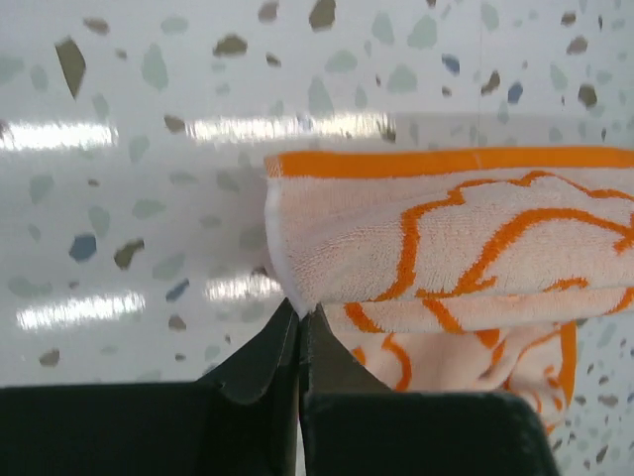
pixel (343, 154) depth value: 9.2in
pixel (545, 92) depth value: 11.1in
pixel (524, 61) depth value: 10.7in
pixel (463, 111) depth value: 10.3in
pixel (489, 402) depth value: 1.3in
pixel (112, 237) depth value: 8.2in
pixel (544, 376) camera range: 13.0in
